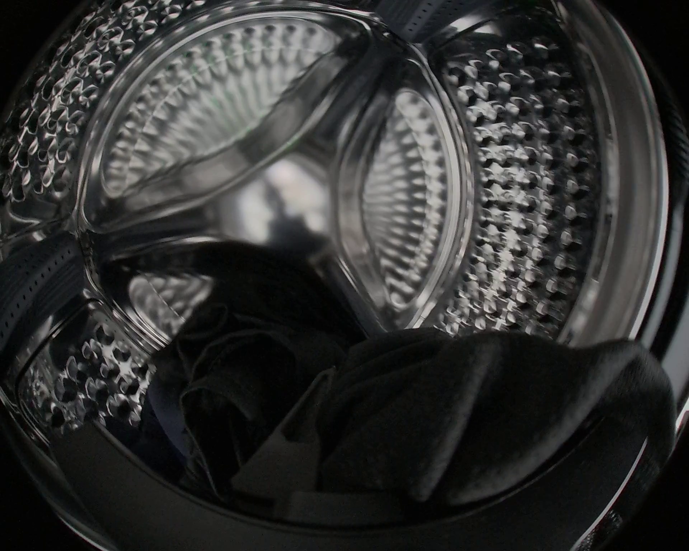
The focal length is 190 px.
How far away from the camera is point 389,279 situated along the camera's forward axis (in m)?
0.235

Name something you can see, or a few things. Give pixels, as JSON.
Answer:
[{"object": "drum", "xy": [518, 180]}]

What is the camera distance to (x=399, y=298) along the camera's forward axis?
0.243 m
